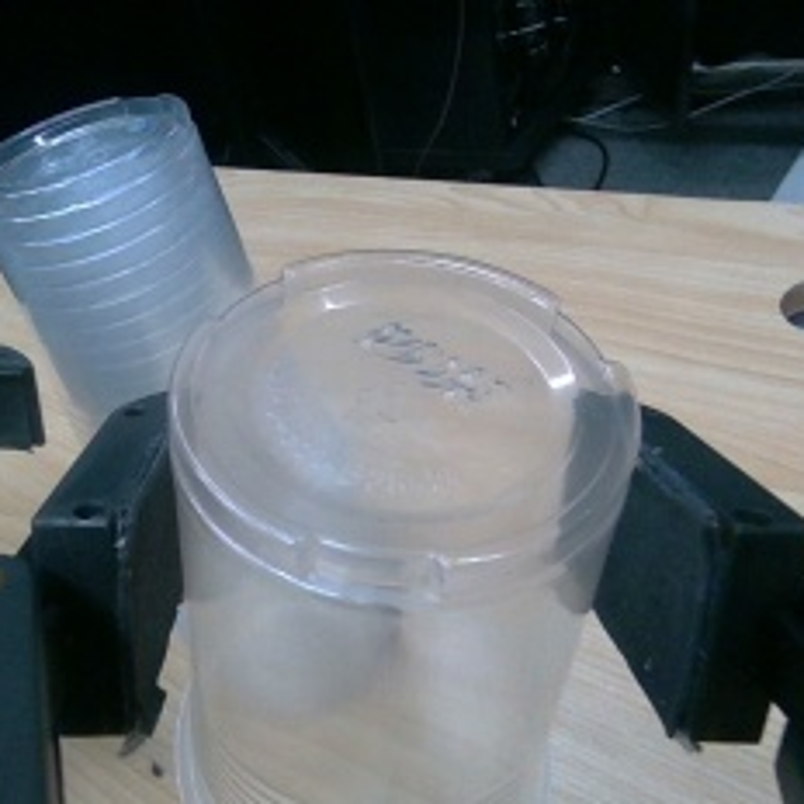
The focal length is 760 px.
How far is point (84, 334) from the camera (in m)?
0.160
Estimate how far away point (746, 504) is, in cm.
7.2
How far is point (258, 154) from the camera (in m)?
1.564
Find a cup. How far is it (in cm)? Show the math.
Position in the image: (407, 421)
Endpoints: (181, 542), (604, 542)
Span in the image = 604 - 181 = 423 px
Physical span ≈ 4.4 cm
Depth = focal length × physical span / span in the image = 760 × 4.4 / 423 = 7.9 cm
